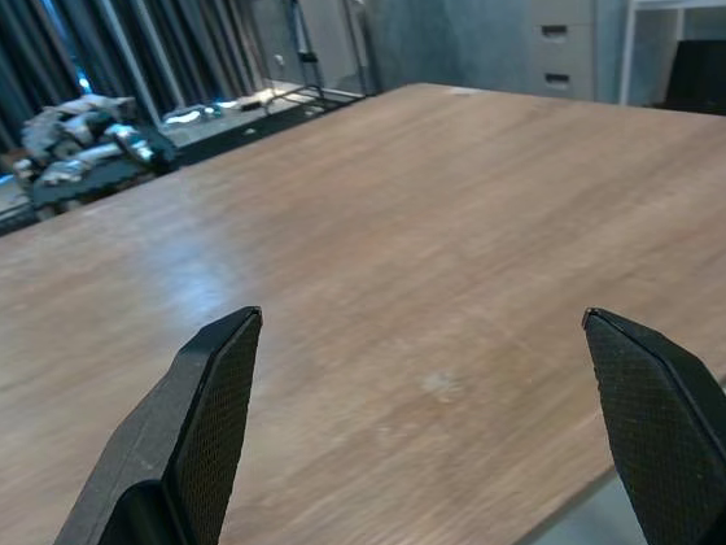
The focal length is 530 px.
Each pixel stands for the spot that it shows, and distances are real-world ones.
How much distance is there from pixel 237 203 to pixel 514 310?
14.28 inches

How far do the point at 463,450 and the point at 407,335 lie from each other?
0.09 m

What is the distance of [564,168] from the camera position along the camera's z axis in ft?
1.48

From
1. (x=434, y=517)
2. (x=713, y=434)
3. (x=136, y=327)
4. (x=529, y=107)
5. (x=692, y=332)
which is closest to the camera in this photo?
(x=713, y=434)

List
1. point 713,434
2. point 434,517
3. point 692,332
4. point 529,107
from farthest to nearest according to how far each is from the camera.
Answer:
point 529,107 > point 692,332 > point 434,517 > point 713,434

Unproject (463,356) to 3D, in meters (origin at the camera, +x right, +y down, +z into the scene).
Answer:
(0.052, 0.043, 0.275)

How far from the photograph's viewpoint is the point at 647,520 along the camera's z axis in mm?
85

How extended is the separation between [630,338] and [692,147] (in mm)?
425

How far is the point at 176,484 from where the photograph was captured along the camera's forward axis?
6.7cm

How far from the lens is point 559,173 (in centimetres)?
44.5

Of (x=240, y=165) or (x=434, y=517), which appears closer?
(x=434, y=517)

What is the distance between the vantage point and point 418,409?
252 mm

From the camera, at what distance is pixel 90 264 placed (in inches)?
20.35

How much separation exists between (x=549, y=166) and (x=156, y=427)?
0.45 meters

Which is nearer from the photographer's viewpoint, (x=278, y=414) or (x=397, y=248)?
(x=278, y=414)

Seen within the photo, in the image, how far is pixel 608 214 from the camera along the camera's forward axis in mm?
368

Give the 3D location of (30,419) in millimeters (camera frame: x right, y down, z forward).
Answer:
(-197, 87, 316)

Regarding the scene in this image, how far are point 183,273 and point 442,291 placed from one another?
0.760 feet

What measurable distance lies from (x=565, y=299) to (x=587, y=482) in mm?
119

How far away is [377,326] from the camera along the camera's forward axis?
31.4 centimetres

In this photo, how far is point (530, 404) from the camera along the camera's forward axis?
9.46 inches

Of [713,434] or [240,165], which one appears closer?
[713,434]

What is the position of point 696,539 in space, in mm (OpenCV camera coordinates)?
(44, 35, 71)
